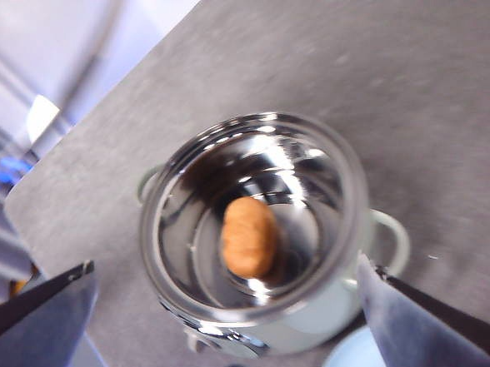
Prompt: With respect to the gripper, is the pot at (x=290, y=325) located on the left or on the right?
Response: Should be right.

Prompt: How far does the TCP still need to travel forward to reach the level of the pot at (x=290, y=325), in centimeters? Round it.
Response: Roughly 15 cm.

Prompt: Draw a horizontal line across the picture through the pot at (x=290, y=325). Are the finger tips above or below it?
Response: In the picture, the finger tips are above the pot at (x=290, y=325).

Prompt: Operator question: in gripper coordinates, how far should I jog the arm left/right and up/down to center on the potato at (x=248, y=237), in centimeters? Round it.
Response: It's 2 cm to the right and 10 cm down.

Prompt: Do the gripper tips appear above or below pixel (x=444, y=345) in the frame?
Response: In the frame, the gripper tips are above pixel (x=444, y=345).

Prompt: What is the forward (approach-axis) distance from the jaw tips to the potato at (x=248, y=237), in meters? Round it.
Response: Something like 0.23 m.

